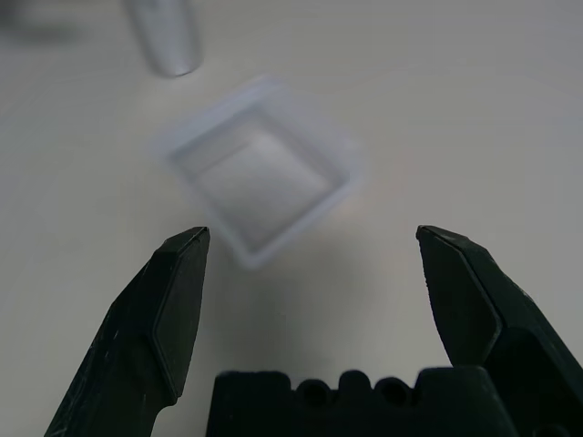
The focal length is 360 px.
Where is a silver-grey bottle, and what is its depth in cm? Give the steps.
Location: (165, 26)
Edge pixels: (139, 41), (195, 24)
Size in pixels = √((195 − 139)² + (41 − 24)²) = 59 px
Physical size ≈ 5.2 cm
Distance = focal length × physical size ÷ size in pixels = 360 × 5.2 ÷ 59 = 31.7 cm
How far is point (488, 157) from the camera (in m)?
0.27
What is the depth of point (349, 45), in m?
0.35
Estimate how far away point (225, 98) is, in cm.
31.6
